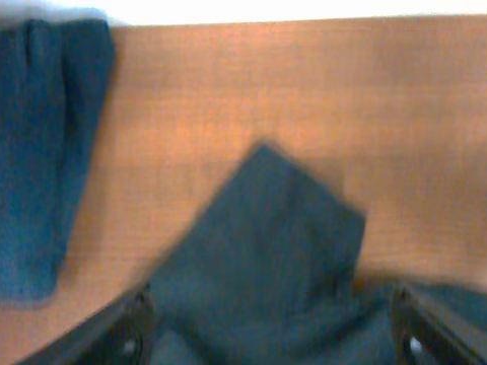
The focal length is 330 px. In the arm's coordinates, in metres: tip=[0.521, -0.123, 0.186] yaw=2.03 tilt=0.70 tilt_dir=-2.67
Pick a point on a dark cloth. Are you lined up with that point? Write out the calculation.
Dark cloth: pixel (259, 304)
Where the gripper would land if lowered straight down: (275, 277)
Offset right in the image: about -0.013 m
Offset up in the image: about -0.022 m
Image right, in the arm's axes = (cos(yaw), sin(yaw)) = (cos(2.03), sin(2.03)) = (-0.443, 0.896)
Image up, in the arm's axes = (-sin(yaw), cos(yaw)) = (-0.896, -0.443)
Move = offset right * image right + offset up * image up = -0.013 * (-0.443, 0.896) + (-0.022) * (-0.896, -0.443) = (0.025, -0.002) m
Goal = tip + move = (0.521, -0.123) + (0.025, -0.002) = (0.546, -0.125) m
Distance to move = sqrt(0.025^2 + (-0.002)^2) = 0.025 m
Lined up (within 0.02 m)? 0.025 >= 0.02, so no
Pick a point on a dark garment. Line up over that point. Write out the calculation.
Dark garment: pixel (28, 71)
Where the gripper would land if lowered straight down: (275, 277)
Offset right in the image: about -0.215 m
Offset up in the image: about 0.169 m
Image right, in the arm's axes = (cos(yaw), sin(yaw)) = (cos(2.03), sin(2.03)) = (-0.443, 0.896)
Image up, in the arm's axes = (-sin(yaw), cos(yaw)) = (-0.896, -0.443)
Move = offset right * image right + offset up * image up = -0.215 * (-0.443, 0.896) + 0.169 * (-0.896, -0.443) = (-0.056, -0.268) m
Goal = tip + move = (0.521, -0.123) + (-0.056, -0.268) = (0.465, -0.391) m
Distance to move = sqrt((-0.056)^2 + (-0.268)^2) = 0.274 m
Already lined up (within 0.02 m)? 0.274 >= 0.02, so no
